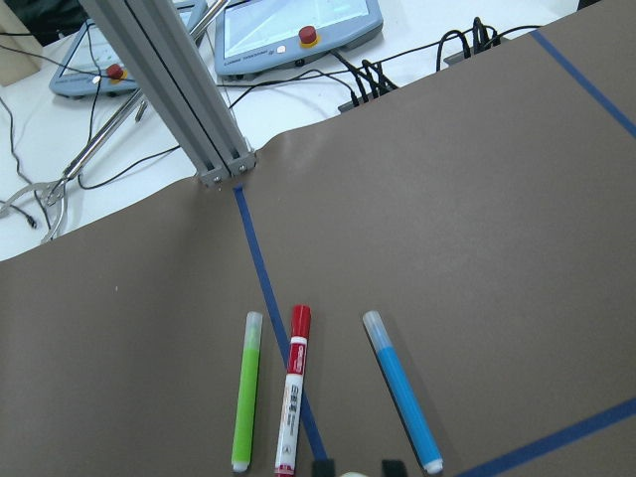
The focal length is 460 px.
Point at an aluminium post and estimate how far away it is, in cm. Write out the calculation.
Location: (189, 95)
Edge pixels: (147, 97), (202, 60)
Apparent size = √((202 − 147)² + (97 − 60)²) = 66 px
Real size ≈ 6.4 cm
Distance = focal length × real size / apparent size = 460 × 6.4 / 66 = 44.6 cm
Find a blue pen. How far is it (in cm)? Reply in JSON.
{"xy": [400, 390], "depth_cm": 37.2}
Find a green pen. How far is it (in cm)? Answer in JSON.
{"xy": [244, 394], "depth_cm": 40.2}
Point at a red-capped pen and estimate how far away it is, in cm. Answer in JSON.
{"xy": [294, 394], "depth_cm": 39.0}
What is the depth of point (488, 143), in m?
0.490
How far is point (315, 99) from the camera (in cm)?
74.3
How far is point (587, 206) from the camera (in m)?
0.427
